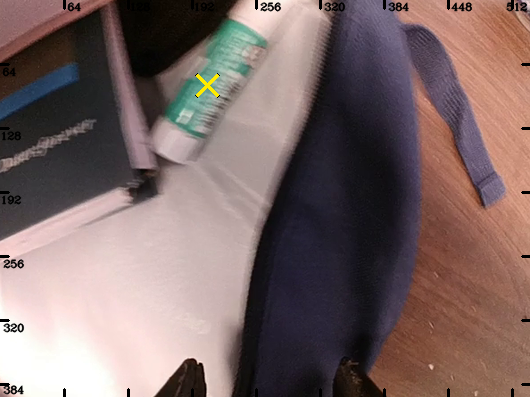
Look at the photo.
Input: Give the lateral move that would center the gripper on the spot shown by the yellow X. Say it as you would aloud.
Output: left by one inch
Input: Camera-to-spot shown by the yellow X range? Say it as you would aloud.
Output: five inches
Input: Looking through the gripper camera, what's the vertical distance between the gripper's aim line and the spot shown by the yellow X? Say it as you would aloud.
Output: up by three inches
